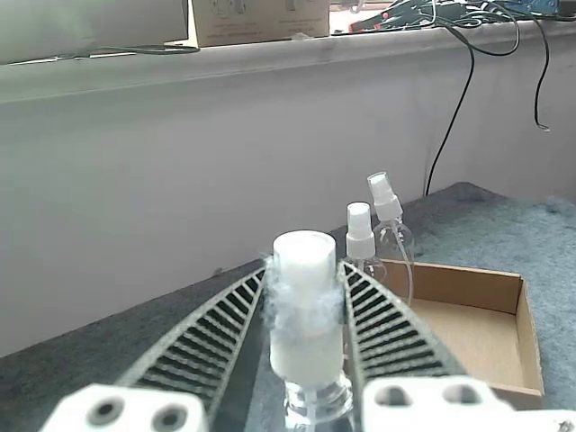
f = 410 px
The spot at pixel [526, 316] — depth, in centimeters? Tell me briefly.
From where the picture was taken, the spot at pixel [526, 316] is about 34.6 centimeters away.
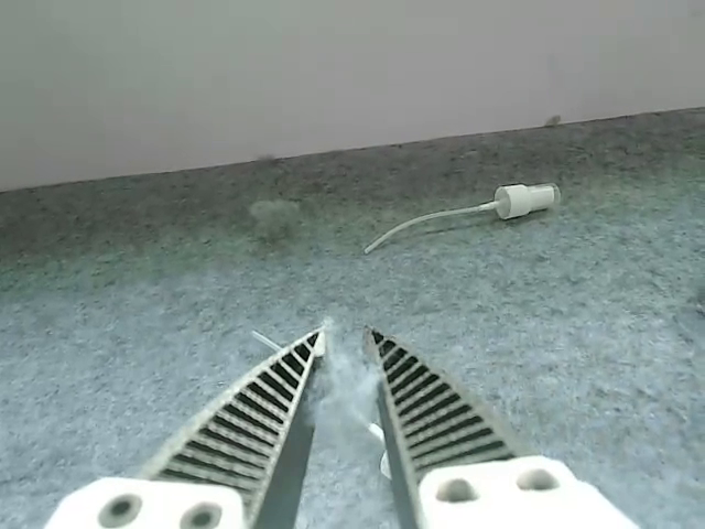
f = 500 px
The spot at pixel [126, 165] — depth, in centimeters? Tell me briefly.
From where the picture was taken, the spot at pixel [126, 165] is about 45.3 centimeters away.
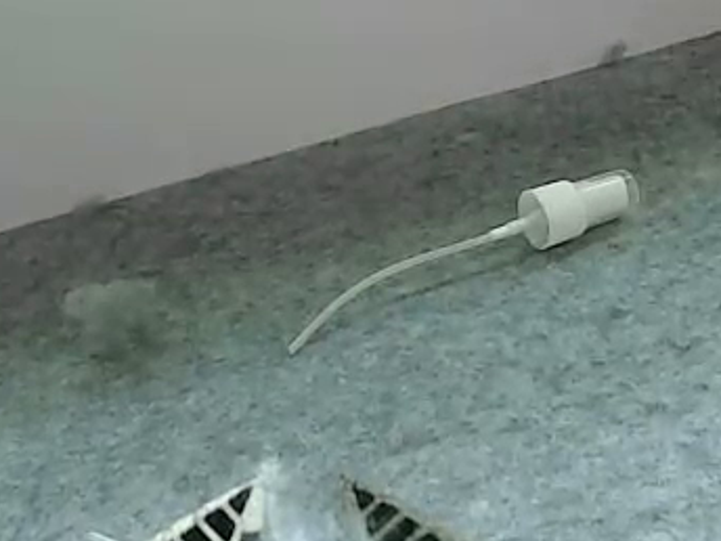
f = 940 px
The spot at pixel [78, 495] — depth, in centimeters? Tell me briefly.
From where the picture was taken, the spot at pixel [78, 495] is about 29.6 centimeters away.
